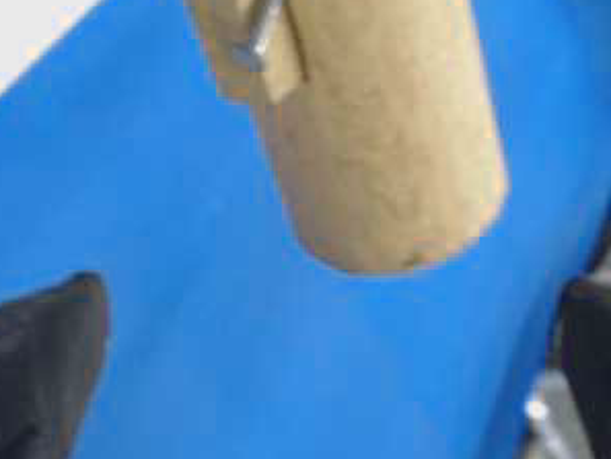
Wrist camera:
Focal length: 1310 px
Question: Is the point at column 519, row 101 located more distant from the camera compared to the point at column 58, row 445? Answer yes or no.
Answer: Yes.

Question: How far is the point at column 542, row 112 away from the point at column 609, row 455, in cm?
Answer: 58.0

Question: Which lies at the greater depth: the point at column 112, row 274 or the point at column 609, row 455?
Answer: point at column 112, row 274

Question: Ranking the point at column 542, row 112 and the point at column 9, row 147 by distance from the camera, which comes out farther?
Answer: point at column 542, row 112

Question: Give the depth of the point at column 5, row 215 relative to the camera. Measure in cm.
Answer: 38.9

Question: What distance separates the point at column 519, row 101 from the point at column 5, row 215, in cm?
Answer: 37.2

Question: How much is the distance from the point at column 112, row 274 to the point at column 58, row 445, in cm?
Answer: 27.6

